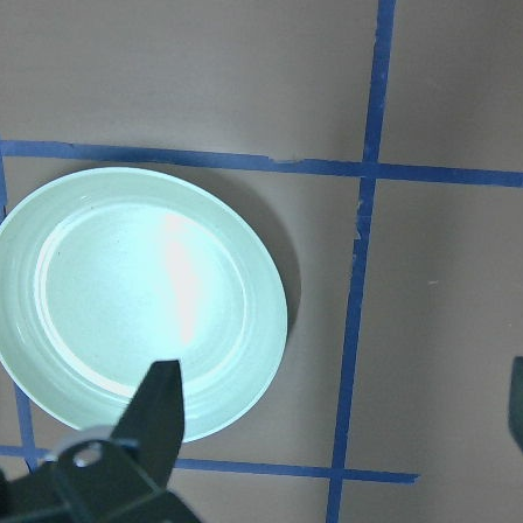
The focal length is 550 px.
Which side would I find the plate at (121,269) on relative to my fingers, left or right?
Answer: Left.
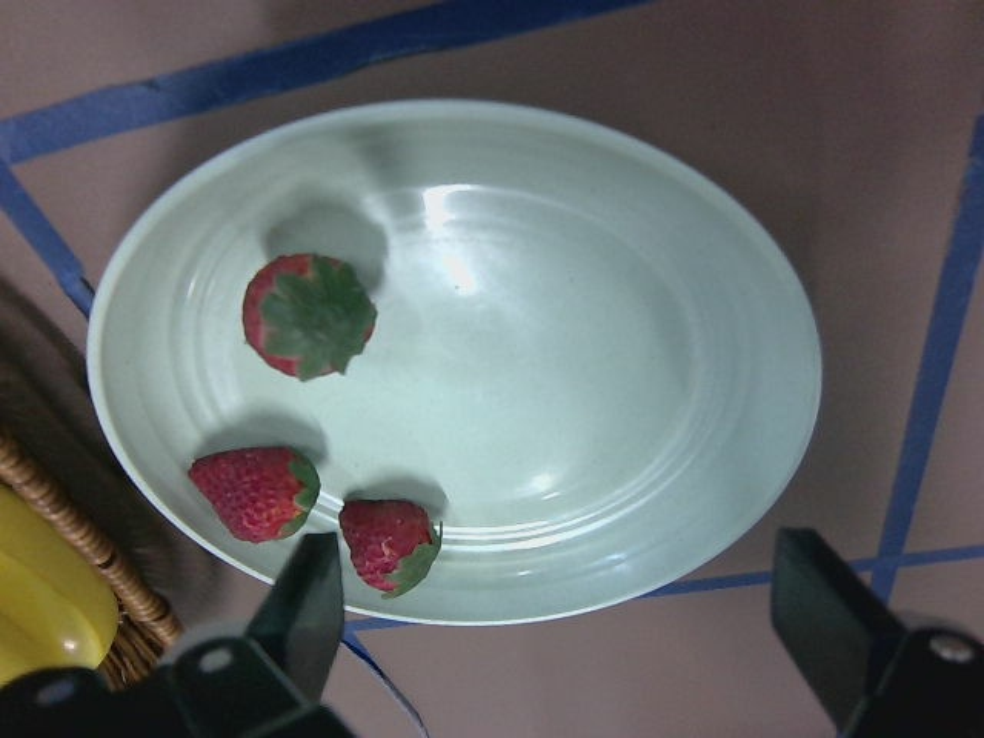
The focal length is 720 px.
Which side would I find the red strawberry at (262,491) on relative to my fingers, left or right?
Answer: Left.
